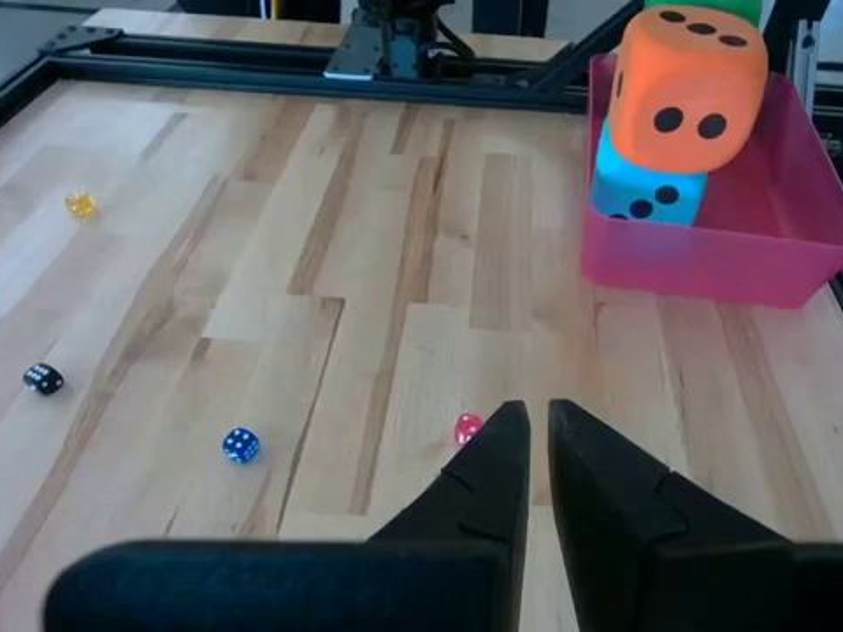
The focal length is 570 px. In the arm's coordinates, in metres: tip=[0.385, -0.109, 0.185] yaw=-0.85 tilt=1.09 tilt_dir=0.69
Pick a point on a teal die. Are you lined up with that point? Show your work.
Teal die: pixel (650, 190)
Going straight down, the gripper lands: below the picture
Gap right in the picture ≈ 0.110 m
Gap up in the picture ≈ 0.272 m
Picture right, in the arm's axes = (cos(yaw), sin(yaw)) = (cos(-0.85), sin(-0.85)) = (0.660, -0.751)
Picture up, in the arm's axes = (-sin(yaw), cos(yaw)) = (0.751, 0.660)
Move = gap right · picture right + gap up · picture up = 0.110 · (0.660, -0.751) + 0.272 · (0.751, 0.660) = (0.277, 0.097) m
Target = tip + move = (0.385, -0.109) + (0.277, 0.097) = (0.662, -0.012) m
Length of the move = √(0.277² + 0.097²) = 0.293 m
Lined up (within 0.02 m)? 0.293 ≥ 0.02, so no
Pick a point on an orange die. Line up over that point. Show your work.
Orange die: pixel (684, 88)
Going straight down, the gripper lands: below the picture
Gap right in the picture ≈ 0.108 m
Gap up in the picture ≈ 0.265 m
Picture right, in the arm's axes = (cos(yaw), sin(yaw)) = (cos(-0.85), sin(-0.85)) = (0.660, -0.751)
Picture up, in the arm's axes = (-sin(yaw), cos(yaw)) = (0.751, 0.660)
Move = gap right · picture right + gap up · picture up = 0.108 · (0.660, -0.751) + 0.265 · (0.751, 0.660) = (0.270, 0.094) m
Target = tip + move = (0.385, -0.109) + (0.270, 0.094) = (0.655, -0.015) m
Length of the move = √(0.270² + 0.094²) = 0.286 m
Already lined up (within 0.02 m)? 0.286 ≥ 0.02, so no
